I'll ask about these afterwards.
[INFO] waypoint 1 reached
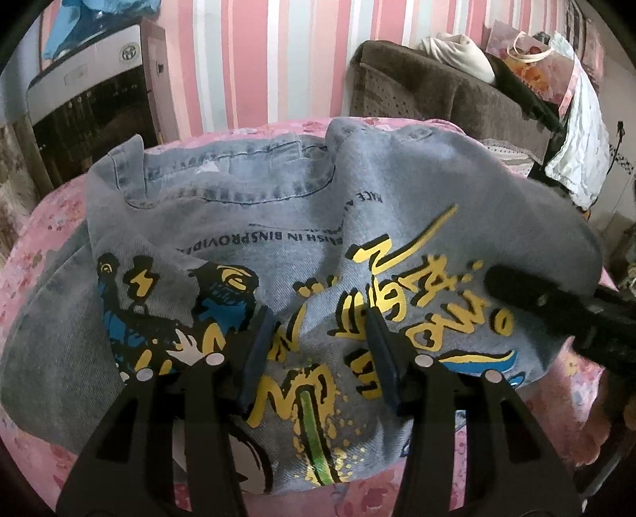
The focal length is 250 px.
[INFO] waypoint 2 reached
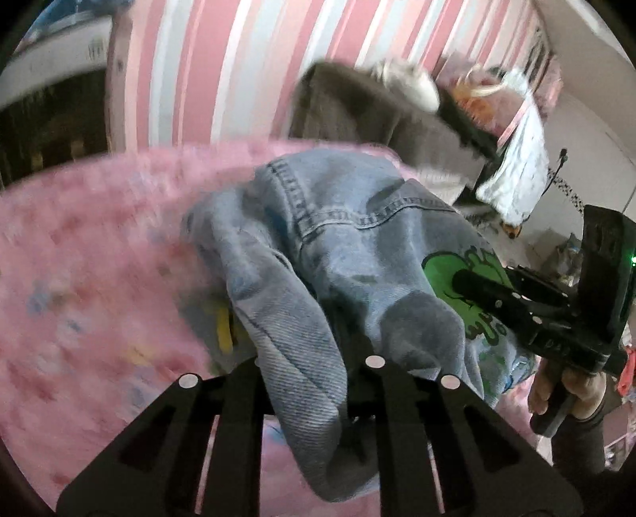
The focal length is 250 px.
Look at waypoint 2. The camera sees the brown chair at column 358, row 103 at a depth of 23.6 in.
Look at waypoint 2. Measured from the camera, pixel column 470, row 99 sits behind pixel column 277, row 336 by 31.0 in.
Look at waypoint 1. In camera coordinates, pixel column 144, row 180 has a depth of 7.2 in.
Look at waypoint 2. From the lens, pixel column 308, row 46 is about 25.6 in away.
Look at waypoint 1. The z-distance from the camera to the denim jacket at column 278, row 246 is 5.7 in.
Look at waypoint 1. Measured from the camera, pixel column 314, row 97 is 30.4 in away.
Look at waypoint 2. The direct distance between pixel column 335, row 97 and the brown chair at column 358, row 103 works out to 4.1 in.
